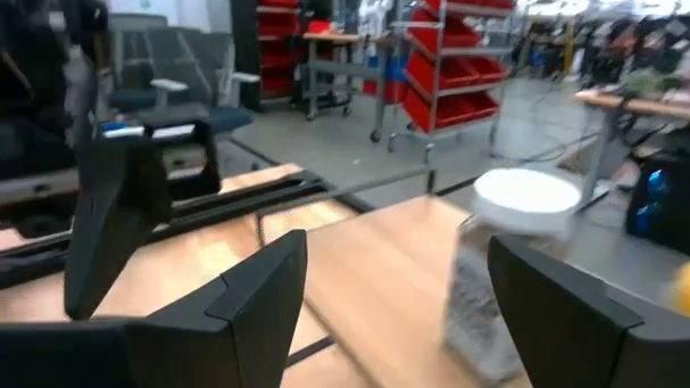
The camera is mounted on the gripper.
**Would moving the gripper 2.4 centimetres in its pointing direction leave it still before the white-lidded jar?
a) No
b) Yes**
b

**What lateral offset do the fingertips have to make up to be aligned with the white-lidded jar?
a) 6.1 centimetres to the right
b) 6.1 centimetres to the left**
a

